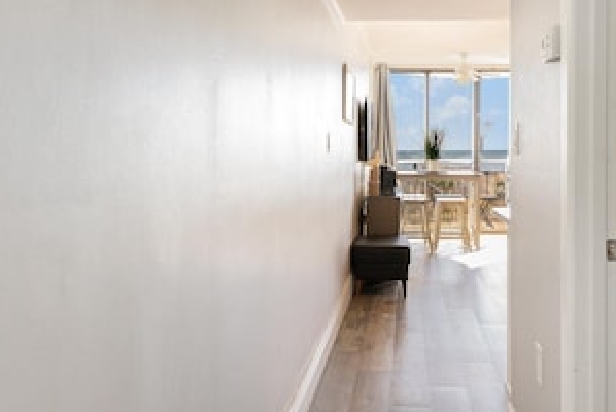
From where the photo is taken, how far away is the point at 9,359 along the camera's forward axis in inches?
29.3

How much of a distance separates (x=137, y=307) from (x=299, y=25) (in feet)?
5.96

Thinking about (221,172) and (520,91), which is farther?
(520,91)

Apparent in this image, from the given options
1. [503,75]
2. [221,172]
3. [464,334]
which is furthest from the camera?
[503,75]

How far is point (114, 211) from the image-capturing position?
0.97 metres

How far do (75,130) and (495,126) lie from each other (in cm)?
786

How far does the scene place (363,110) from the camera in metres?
5.67

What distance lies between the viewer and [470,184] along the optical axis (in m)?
6.77

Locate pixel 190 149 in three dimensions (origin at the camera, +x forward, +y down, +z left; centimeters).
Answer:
(129, -13, 25)

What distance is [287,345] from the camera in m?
2.37

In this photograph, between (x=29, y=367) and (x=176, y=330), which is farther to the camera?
(x=176, y=330)

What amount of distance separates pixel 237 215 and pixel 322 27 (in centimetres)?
192

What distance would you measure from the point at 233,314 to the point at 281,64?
1.01 metres

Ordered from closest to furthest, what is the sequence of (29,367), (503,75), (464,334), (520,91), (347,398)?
1. (29,367)
2. (520,91)
3. (347,398)
4. (464,334)
5. (503,75)

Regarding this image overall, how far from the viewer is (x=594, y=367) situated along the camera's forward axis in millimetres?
1506

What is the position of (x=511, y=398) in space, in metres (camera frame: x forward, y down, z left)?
(2.48, 0.80, -0.87)

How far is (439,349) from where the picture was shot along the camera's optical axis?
11.4 feet

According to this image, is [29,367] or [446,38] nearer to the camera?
[29,367]

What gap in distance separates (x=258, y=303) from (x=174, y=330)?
675mm

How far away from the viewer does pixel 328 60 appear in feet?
11.5

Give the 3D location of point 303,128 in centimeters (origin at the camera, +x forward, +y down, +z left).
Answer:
(276, -37, 1)

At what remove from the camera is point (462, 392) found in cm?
287

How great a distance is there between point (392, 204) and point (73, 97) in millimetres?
4480
